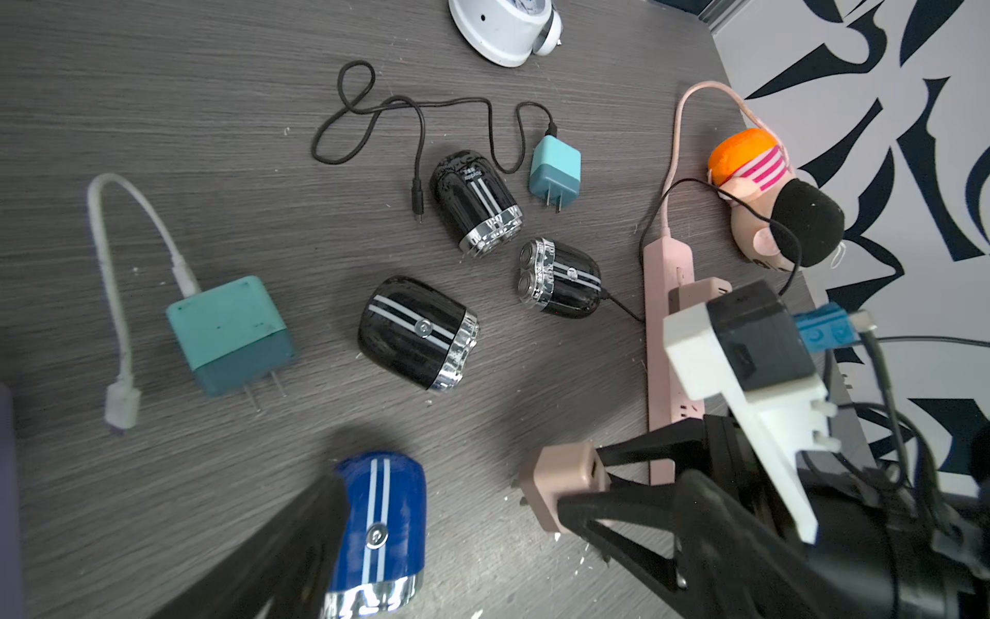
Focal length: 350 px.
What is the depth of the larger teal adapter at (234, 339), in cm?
16.1
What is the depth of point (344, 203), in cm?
23.6
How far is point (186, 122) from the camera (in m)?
0.205
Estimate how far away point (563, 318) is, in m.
0.298
